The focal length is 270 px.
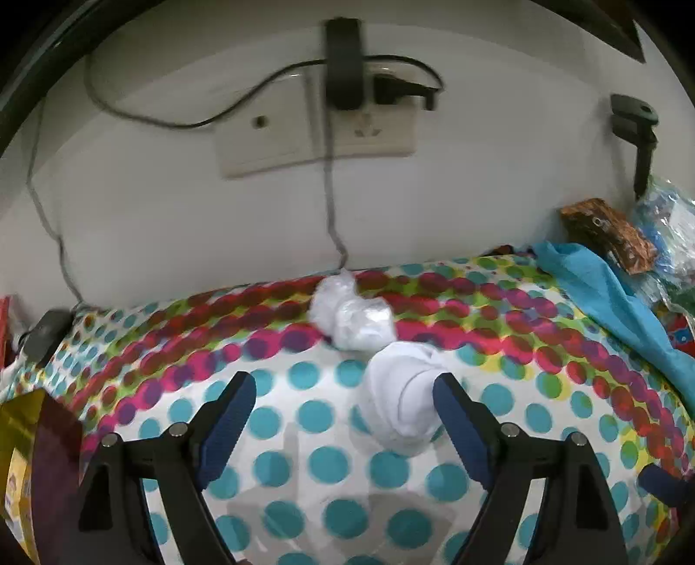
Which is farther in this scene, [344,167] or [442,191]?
[442,191]

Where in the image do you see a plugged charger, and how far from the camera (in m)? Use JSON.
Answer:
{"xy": [343, 82], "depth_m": 0.136}

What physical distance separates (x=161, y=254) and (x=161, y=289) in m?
0.050

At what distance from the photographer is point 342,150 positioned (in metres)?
0.206

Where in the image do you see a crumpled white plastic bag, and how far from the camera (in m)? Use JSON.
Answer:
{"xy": [352, 317], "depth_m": 0.168}

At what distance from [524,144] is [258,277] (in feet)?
1.059

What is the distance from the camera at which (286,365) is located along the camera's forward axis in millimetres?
187

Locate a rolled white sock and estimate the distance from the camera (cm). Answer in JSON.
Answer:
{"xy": [399, 404], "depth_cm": 11.9}

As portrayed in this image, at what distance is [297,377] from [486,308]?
0.556 ft

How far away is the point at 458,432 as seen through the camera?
7.9 centimetres

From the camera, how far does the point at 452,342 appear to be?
0.189m

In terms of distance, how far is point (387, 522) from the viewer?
9.5 cm

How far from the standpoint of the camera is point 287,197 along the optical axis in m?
0.229

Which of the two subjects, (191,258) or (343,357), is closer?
(343,357)

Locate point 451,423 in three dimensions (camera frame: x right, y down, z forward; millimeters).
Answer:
(40, 53, 86)

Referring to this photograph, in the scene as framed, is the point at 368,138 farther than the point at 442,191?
No

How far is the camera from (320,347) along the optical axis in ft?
0.649

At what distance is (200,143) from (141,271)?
16.8cm

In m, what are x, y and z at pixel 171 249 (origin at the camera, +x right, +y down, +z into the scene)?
(-0.187, -0.038, 0.238)

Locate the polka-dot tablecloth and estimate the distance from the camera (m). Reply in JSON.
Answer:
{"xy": [279, 469], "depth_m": 0.124}

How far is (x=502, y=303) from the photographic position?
0.711 feet
